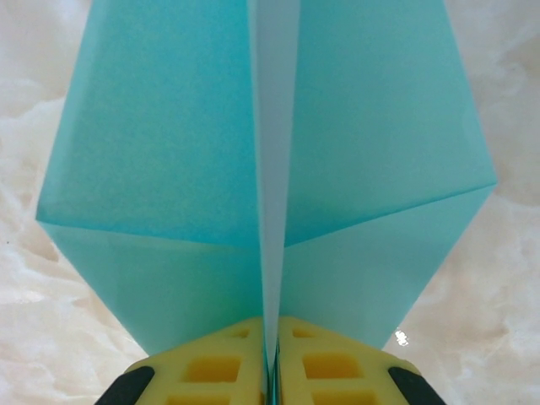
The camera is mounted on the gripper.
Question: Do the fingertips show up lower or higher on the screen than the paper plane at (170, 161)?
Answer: Lower.

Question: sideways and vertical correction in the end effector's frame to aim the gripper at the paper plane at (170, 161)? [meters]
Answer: Left: 0.030 meters, then up: 0.042 meters.

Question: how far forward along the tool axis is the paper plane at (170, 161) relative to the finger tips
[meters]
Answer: 0.025 meters.

